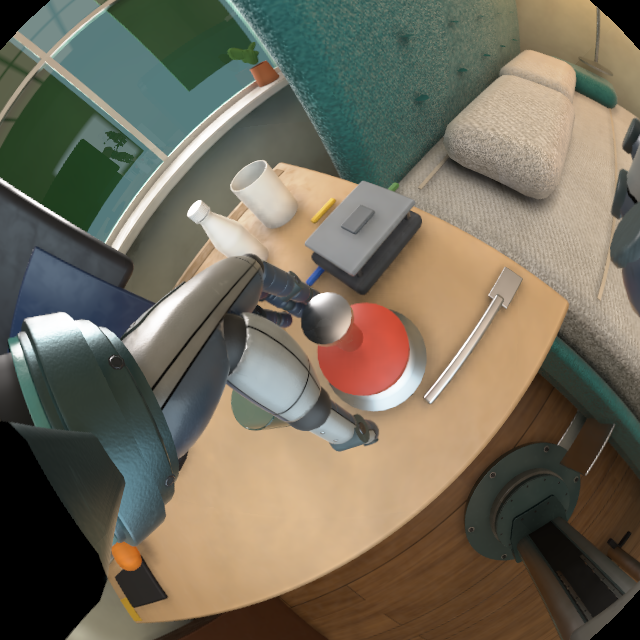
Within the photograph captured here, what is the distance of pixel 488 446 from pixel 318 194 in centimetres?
103.1

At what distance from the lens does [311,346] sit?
34.3cm

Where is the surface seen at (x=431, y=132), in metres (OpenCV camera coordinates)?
(0.366, -0.616, 0.610)

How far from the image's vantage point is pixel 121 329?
27.1 centimetres

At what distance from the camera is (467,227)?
541mm

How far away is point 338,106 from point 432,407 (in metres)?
0.568

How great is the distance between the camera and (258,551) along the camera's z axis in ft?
0.879

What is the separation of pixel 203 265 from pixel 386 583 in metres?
1.435

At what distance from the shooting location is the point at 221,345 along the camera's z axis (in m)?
0.072

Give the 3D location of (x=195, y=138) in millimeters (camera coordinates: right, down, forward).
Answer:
(-510, -744, 756)

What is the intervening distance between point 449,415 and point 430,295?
0.489ft

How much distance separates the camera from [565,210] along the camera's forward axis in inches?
16.19

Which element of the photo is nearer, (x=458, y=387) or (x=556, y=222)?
(x=458, y=387)

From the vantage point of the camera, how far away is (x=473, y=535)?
0.594 metres

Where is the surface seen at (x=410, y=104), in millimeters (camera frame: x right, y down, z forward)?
(248, -592, 482)

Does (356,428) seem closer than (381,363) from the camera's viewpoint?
Yes

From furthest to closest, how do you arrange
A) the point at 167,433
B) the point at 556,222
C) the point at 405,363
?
1. the point at 556,222
2. the point at 405,363
3. the point at 167,433

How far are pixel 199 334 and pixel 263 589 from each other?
1.571 ft

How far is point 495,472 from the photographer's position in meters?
0.662

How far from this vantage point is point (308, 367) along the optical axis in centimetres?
9.5

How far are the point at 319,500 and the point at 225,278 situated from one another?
30.9 cm

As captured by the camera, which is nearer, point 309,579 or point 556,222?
point 309,579

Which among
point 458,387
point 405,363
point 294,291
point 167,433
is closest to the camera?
point 167,433
